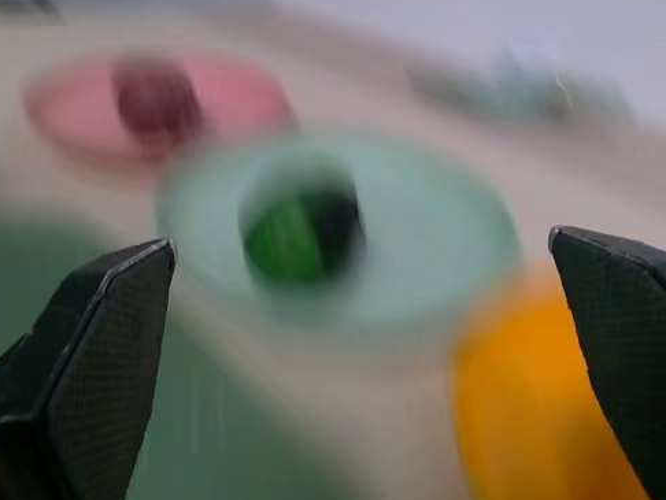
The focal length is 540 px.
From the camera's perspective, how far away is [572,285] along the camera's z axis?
0.314 feet

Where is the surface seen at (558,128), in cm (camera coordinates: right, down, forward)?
(20.8, -11.3, 50.3)

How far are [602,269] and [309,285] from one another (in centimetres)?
18.9

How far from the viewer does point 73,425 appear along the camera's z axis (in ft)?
0.199

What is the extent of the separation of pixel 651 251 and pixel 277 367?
0.171 metres

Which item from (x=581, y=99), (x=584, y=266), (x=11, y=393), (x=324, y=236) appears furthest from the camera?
(x=581, y=99)

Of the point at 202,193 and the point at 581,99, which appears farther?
the point at 581,99

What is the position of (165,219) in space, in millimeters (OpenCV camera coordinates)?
(-97, -17, 308)

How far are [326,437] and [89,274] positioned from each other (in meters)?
0.150

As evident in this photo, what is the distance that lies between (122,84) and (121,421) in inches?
12.82

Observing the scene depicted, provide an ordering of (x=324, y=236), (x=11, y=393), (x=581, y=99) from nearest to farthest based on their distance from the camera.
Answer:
(x=11, y=393) → (x=324, y=236) → (x=581, y=99)

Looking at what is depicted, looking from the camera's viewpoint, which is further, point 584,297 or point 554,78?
point 554,78

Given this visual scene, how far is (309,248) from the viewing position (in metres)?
0.275

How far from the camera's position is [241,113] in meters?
0.428

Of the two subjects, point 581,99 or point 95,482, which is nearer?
point 95,482

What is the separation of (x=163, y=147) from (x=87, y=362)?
31.8cm

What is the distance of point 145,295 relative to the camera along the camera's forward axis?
8.5 cm

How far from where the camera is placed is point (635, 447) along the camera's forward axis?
3.14 inches

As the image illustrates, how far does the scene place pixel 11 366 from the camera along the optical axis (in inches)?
2.38

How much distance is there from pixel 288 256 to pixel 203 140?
0.535 ft

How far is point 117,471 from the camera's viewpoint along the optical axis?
0.072 meters

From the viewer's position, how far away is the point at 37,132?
38.3 centimetres

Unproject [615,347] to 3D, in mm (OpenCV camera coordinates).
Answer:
(42, 15, 84)
